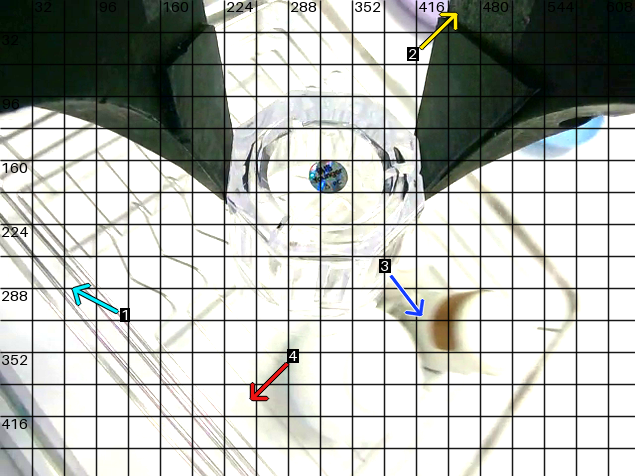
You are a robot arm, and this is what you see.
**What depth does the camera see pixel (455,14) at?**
approximately 101 millimetres

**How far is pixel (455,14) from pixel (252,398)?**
approximately 332 millimetres

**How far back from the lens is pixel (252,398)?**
approximately 350 millimetres

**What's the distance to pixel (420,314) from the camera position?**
approximately 357 millimetres

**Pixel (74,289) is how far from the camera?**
approximately 329 millimetres

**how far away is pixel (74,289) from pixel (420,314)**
approximately 304 millimetres

